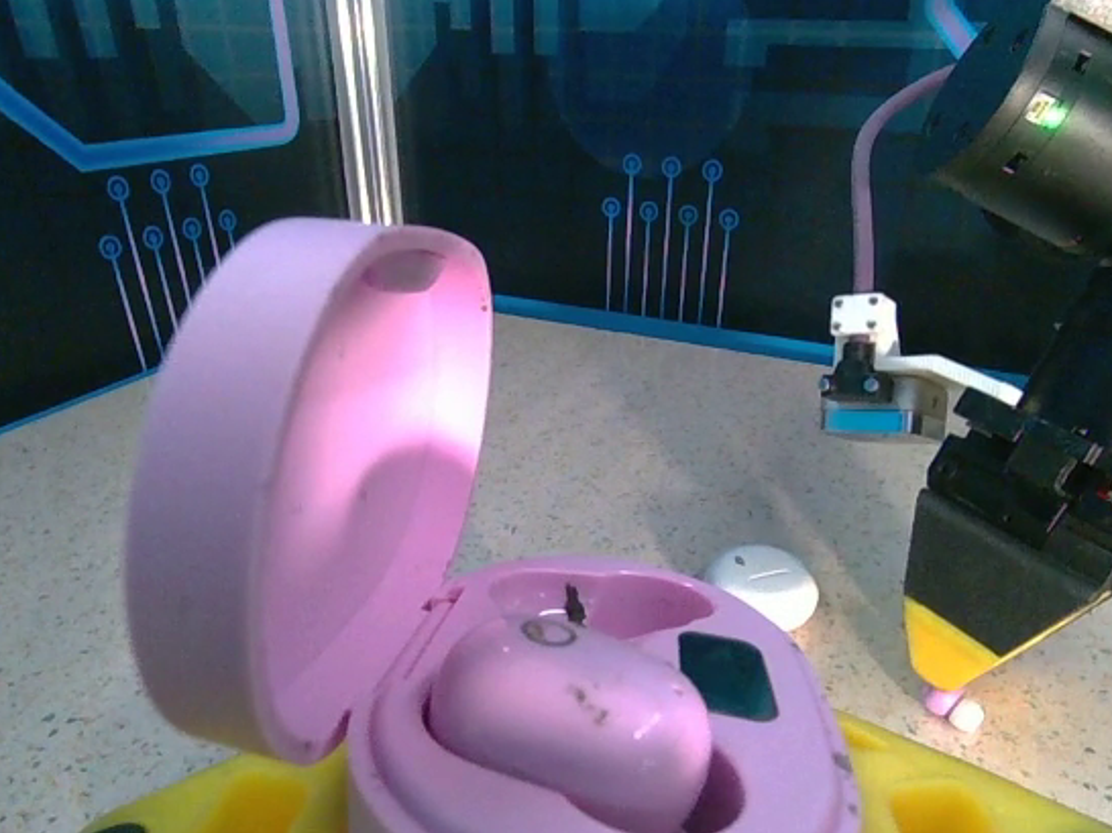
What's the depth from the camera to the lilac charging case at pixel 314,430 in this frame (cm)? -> The lilac charging case at pixel 314,430 sits about 6.6 cm away.
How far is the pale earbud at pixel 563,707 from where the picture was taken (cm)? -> Roughly 5.4 cm from the viewpoint.
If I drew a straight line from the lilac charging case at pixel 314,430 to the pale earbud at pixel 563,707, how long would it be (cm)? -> approx 3.1 cm
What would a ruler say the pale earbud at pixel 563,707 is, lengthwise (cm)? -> Around 2.1 cm, longest side.
